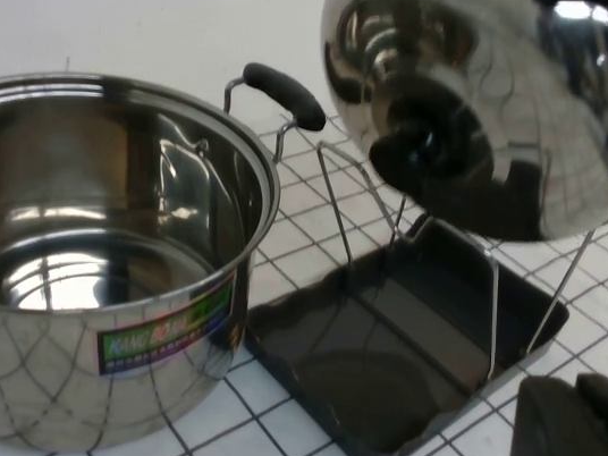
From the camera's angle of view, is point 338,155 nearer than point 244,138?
No

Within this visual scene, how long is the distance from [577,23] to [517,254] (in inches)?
12.87

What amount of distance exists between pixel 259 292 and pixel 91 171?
0.157 m

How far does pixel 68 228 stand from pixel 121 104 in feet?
0.352

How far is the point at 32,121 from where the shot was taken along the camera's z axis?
0.490 meters

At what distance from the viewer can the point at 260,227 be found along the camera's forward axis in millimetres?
386

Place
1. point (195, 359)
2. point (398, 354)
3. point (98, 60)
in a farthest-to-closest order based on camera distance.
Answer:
point (98, 60), point (398, 354), point (195, 359)

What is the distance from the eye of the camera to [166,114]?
1.645 feet

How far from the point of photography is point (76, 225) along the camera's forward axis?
535 mm

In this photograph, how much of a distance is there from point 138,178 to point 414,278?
0.234 metres

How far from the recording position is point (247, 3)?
67.5 centimetres

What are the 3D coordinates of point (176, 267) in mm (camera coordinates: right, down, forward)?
(-100, 31, 534)

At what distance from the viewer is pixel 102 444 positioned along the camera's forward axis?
39.8 centimetres

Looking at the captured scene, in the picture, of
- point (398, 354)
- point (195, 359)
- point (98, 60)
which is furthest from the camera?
point (98, 60)

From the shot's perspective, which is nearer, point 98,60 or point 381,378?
point 381,378

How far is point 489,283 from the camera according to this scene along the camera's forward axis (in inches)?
22.07

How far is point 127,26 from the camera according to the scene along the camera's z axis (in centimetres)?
62.5

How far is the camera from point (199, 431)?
1.386 feet

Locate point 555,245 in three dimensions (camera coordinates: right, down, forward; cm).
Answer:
(22.9, 1.6, 62.8)

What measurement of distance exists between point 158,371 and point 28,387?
0.216 feet

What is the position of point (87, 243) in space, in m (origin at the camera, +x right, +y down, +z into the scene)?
(-0.168, 0.012, 0.534)

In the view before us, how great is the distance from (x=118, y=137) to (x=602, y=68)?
337 millimetres

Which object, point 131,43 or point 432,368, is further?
point 131,43
